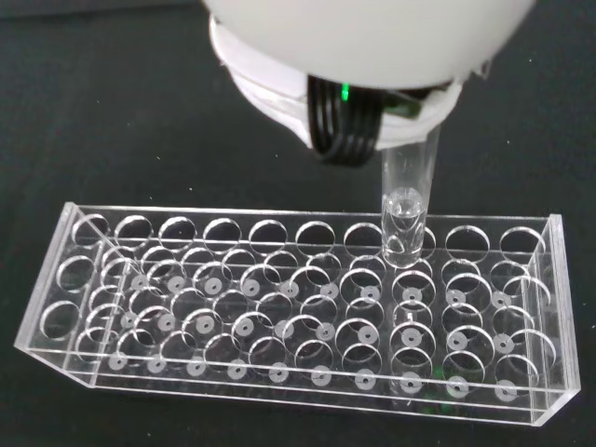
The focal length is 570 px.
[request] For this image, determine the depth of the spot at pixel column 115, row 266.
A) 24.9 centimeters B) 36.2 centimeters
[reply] B
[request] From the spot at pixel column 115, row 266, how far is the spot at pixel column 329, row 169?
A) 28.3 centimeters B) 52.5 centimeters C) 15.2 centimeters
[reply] C
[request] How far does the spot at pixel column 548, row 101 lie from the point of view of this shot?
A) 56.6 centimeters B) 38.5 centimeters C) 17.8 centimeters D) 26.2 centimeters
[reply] B
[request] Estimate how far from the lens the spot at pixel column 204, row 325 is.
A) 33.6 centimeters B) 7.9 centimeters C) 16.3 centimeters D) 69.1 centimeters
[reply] A
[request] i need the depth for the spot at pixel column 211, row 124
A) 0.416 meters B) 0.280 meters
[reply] A
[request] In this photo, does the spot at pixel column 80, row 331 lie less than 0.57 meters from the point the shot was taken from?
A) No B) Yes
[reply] B
